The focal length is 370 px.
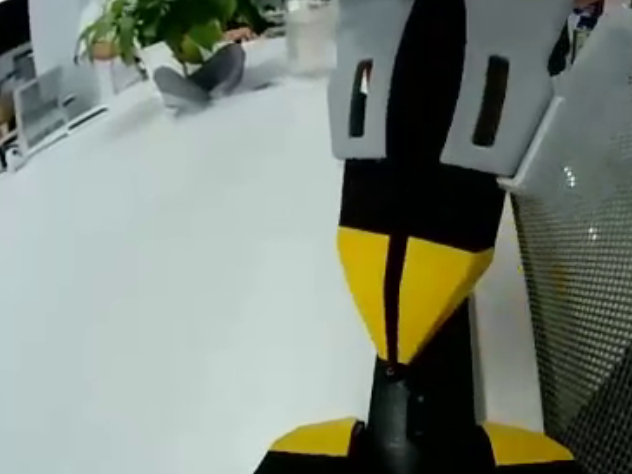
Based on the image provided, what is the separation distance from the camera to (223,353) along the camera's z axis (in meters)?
0.169

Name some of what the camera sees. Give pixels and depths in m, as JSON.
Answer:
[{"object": "pale cup", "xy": [309, 28], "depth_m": 0.541}, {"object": "potted plant", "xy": [190, 2], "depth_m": 0.517}]

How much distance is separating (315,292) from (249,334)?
4.1 cm

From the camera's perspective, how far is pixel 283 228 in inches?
9.59

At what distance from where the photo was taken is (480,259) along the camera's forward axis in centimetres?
9.6

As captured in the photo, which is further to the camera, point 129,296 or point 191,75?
point 191,75

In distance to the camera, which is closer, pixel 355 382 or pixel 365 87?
pixel 365 87

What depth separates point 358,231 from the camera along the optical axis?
11.8cm

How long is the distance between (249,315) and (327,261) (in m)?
0.055

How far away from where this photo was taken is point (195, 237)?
256mm

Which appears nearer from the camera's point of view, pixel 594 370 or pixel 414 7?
pixel 414 7

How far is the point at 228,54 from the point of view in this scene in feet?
1.932

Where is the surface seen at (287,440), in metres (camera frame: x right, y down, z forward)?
(-0.012, 0.056, 0.093)

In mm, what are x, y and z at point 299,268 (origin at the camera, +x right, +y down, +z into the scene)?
(-10, 18, 210)

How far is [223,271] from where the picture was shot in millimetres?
219

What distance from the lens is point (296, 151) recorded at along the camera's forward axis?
34.5 cm

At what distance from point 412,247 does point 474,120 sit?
0.135 ft

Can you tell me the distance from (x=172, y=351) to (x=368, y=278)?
0.119 m
